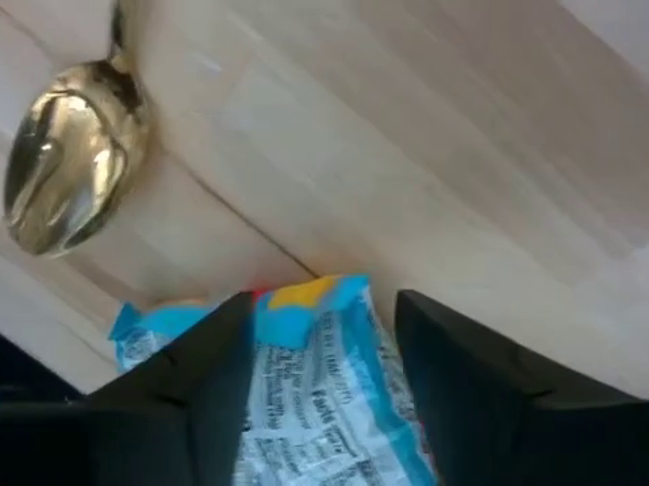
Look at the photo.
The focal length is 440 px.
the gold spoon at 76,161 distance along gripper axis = 27 mm
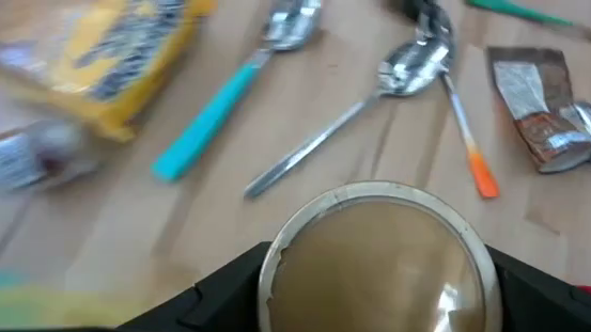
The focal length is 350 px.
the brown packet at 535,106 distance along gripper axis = 213 mm
